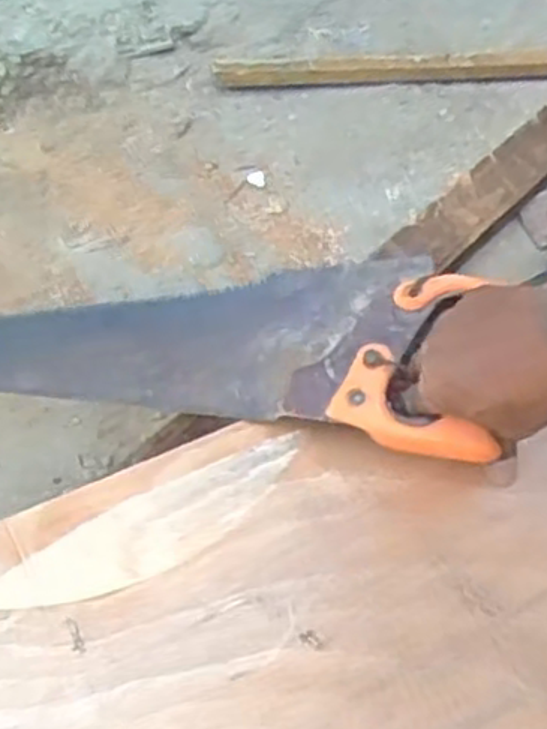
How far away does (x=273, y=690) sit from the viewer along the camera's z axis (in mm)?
548

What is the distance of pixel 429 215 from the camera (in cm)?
95.3

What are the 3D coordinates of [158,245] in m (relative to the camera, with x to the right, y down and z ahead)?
(-0.111, -0.114, 0.930)

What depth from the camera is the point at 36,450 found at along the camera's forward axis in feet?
2.757

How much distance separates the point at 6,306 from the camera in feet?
3.061

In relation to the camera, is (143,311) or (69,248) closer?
(143,311)

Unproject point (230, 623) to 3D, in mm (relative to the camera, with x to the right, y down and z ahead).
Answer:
(-26, 150, 568)

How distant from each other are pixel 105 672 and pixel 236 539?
112mm

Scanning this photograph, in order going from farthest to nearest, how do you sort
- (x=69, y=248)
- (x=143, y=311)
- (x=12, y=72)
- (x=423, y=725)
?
(x=12, y=72)
(x=69, y=248)
(x=143, y=311)
(x=423, y=725)

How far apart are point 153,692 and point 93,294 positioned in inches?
18.75

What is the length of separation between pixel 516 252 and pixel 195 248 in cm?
32.5

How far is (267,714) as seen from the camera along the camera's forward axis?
539mm

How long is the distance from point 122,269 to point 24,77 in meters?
0.288

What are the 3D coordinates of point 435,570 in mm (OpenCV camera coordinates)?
(98, 125, 600)

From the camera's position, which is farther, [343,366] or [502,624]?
[343,366]

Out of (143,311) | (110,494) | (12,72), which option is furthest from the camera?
(12,72)

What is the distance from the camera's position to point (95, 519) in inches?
23.53

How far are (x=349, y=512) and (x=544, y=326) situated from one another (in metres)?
0.171

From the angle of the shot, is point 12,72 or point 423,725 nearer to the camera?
point 423,725

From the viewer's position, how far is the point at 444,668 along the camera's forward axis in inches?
22.29

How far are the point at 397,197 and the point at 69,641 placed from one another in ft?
2.034

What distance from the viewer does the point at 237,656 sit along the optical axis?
0.557 meters

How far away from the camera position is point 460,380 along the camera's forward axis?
0.570 metres
